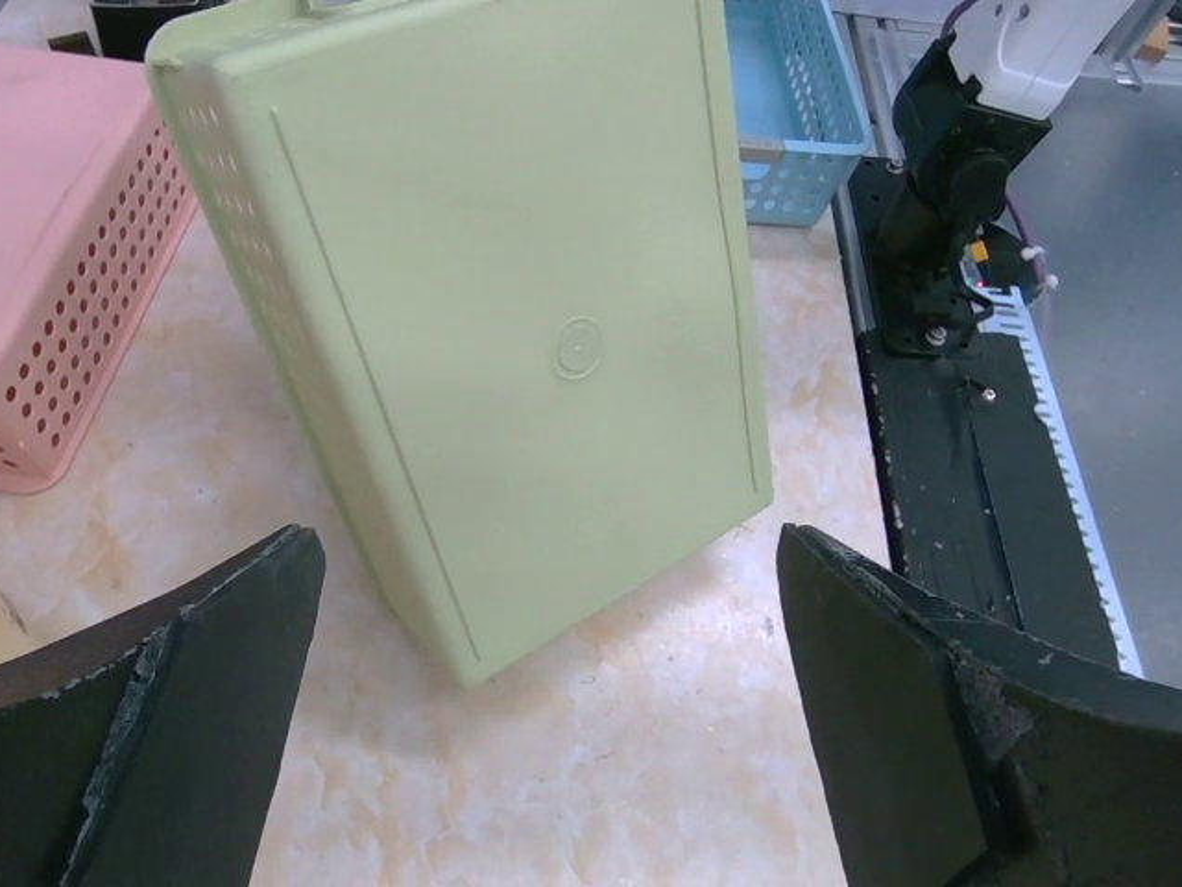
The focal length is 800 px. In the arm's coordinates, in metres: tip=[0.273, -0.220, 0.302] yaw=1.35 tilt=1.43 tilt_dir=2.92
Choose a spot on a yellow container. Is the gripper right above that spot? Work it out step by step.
Yellow container: at (460, 156)
Going straight down, the gripper lands at: (531, 791)
Offset right in the image ≈ -0.027 m
Offset up in the image ≈ 0.163 m
Image right, in the arm's axes = (cos(yaw), sin(yaw)) = (cos(1.35), sin(1.35)) = (0.219, 0.976)
Image up, in the arm's axes = (-sin(yaw), cos(yaw)) = (-0.976, 0.219)
Move = offset right × image right + offset up × image up = -0.027 × (0.219, 0.976) + 0.163 × (-0.976, 0.219) = (-0.165, 0.009) m
Goal = tip + move = (0.273, -0.220) + (-0.165, 0.009) = (0.108, -0.211) m
Length of the move = √((-0.165)² + 0.009²) = 0.165 m
Lined up (within 0.02 m)? 0.165 ≥ 0.02, so no
